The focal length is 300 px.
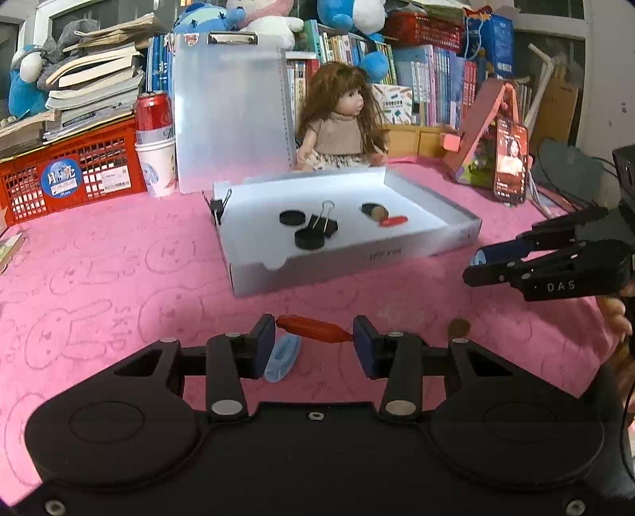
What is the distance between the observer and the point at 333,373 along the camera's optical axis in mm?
188

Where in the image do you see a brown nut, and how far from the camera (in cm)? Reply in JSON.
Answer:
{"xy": [459, 328], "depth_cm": 20.9}

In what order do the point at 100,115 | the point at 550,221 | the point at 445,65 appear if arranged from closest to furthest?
the point at 550,221
the point at 100,115
the point at 445,65

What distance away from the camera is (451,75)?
2.161ft

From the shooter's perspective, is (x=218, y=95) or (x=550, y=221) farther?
(x=218, y=95)

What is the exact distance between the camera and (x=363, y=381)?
0.597 ft

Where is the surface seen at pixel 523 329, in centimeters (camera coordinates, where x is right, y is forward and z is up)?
(19.0, 21.5, -7.2)

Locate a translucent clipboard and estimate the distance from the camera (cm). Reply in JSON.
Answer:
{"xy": [230, 111], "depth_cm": 47.8}

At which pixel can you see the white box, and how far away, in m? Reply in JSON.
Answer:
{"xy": [396, 249], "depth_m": 0.287}

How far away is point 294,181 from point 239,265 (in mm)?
247

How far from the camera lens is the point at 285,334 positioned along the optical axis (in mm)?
206

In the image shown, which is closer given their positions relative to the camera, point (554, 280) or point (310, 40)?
point (554, 280)

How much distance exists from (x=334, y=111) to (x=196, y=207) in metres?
0.30

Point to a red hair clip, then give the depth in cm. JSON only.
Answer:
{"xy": [313, 330], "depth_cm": 16.2}

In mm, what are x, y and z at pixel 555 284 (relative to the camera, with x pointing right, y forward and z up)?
(157, 146, -22)

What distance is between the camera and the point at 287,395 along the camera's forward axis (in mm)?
171

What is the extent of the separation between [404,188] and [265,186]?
0.22m

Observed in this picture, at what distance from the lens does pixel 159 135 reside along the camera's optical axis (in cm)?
40.9

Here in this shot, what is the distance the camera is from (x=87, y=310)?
21.5 cm

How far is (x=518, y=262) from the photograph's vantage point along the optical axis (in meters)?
0.19

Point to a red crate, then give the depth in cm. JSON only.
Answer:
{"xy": [68, 174], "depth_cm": 40.9}

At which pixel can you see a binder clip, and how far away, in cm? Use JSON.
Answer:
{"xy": [323, 225], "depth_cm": 34.1}

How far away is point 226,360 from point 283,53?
0.60 metres
